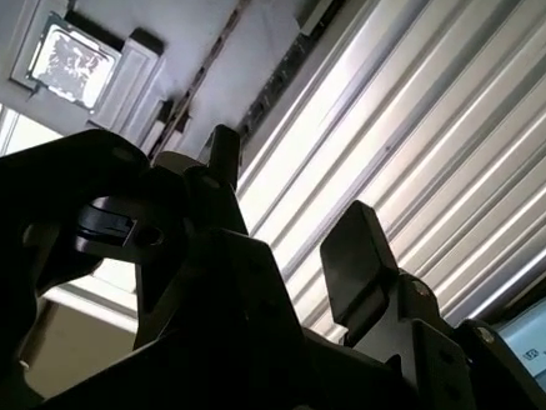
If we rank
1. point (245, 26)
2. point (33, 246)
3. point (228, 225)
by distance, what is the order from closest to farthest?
1. point (33, 246)
2. point (228, 225)
3. point (245, 26)

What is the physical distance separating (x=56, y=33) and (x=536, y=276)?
13.35 inches

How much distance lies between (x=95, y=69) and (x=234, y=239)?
0.610 feet

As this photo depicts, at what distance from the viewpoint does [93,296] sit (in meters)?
0.350

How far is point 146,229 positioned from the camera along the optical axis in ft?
0.343

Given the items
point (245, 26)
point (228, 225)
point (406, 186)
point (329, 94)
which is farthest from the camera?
point (406, 186)

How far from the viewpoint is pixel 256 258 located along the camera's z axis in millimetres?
92

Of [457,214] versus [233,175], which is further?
[457,214]

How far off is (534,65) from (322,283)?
0.185 metres

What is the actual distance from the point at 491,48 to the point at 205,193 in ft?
0.700

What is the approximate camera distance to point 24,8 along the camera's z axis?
9.04 inches

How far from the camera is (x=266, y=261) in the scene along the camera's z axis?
92 mm

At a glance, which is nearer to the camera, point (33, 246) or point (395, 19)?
point (33, 246)

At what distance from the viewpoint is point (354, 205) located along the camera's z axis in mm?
153

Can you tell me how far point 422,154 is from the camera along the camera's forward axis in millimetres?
294

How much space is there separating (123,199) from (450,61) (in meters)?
0.221

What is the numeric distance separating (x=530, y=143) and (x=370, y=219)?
196mm

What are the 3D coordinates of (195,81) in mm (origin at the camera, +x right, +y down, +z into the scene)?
(-41, -65, 259)

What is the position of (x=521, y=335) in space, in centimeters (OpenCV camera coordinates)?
(16.4, 8.6, 32.5)

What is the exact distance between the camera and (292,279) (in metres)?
0.343

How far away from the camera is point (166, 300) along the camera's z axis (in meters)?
0.095

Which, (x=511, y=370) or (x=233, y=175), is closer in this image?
(x=511, y=370)

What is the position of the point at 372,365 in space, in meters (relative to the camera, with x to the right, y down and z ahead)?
(0.018, 0.030, 0.091)
